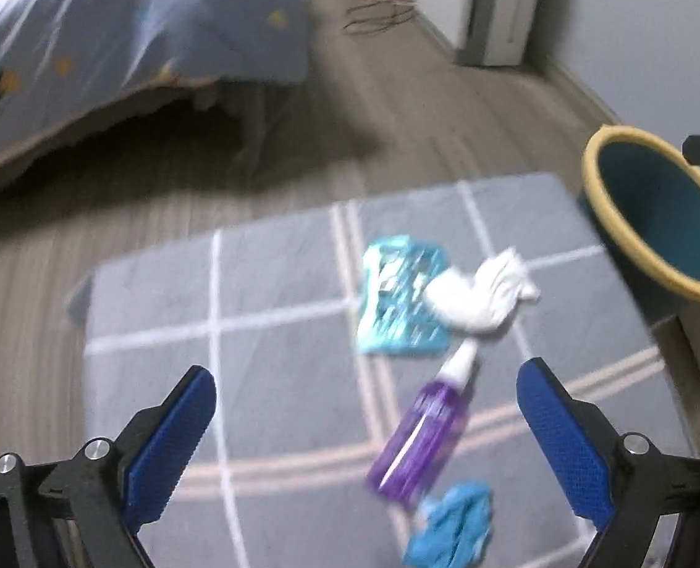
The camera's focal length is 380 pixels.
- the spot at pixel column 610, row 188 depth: 45.2 centimeters
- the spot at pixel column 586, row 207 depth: 35.5 centimeters
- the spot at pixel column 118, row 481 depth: 6.2 centimeters
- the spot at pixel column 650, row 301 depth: 31.8 centimeters
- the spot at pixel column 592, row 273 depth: 31.0 centimeters
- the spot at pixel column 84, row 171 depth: 74.7 centimeters
